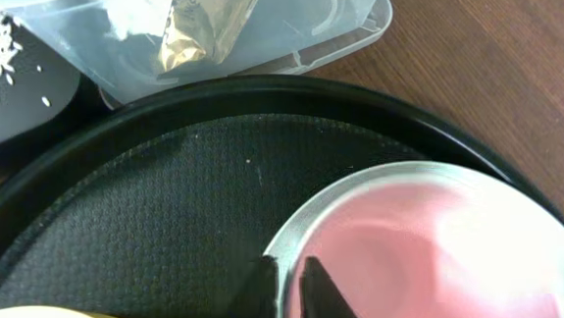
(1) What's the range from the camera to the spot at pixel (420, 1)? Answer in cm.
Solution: Roughly 22.9 centimeters from the viewpoint.
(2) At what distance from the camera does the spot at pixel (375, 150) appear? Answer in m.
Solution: It's roughly 0.192 meters from the lens.
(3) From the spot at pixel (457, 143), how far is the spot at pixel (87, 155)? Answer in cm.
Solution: They're about 20.7 centimeters apart.
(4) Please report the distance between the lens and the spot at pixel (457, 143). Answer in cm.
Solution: 17.9 centimeters.
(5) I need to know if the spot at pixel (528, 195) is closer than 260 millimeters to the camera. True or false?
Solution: True
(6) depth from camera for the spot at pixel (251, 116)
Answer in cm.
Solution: Depth: 19.2 centimeters.
